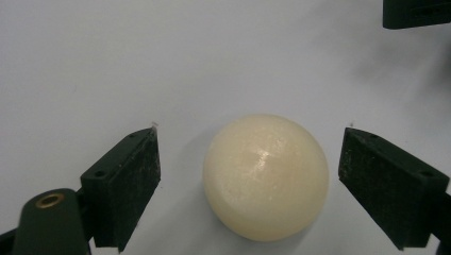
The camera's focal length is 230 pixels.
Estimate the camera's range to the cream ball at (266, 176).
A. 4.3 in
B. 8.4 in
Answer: A
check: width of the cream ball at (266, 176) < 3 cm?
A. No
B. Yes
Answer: A
